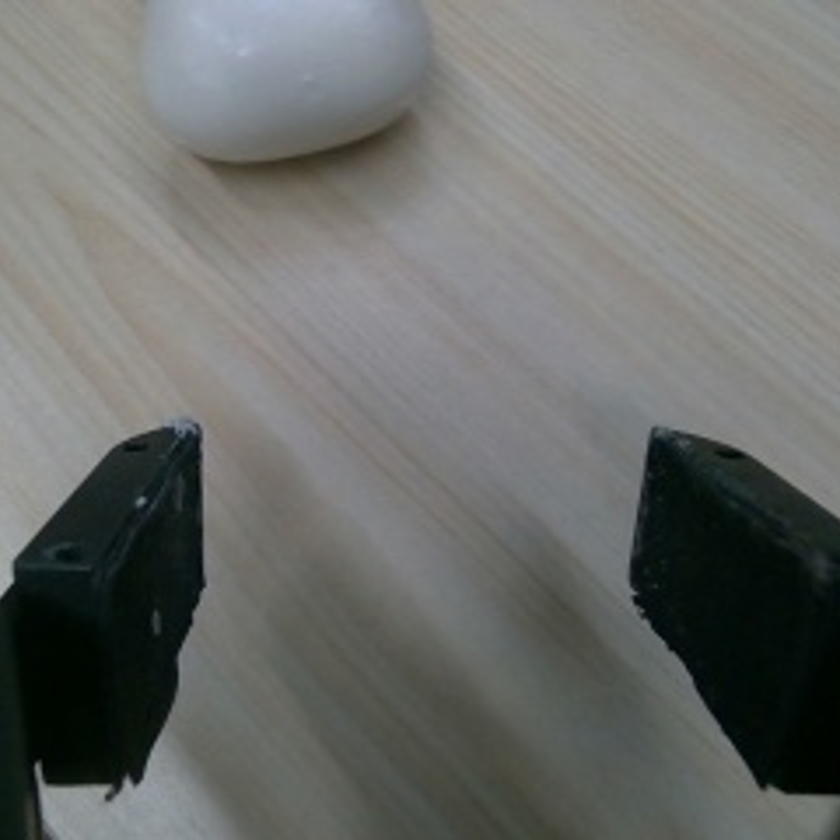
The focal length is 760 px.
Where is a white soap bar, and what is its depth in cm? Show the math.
Location: (281, 78)
Endpoints: (145, 80), (421, 80)
Size in pixels = 421 - 145 = 276 px
Real size ≈ 4.8 cm
Distance = focal length · real size / size in pixels = 760 · 4.8 / 276 = 13.2 cm
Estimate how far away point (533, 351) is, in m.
0.135
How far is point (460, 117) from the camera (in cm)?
15.0
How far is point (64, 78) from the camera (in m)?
0.154
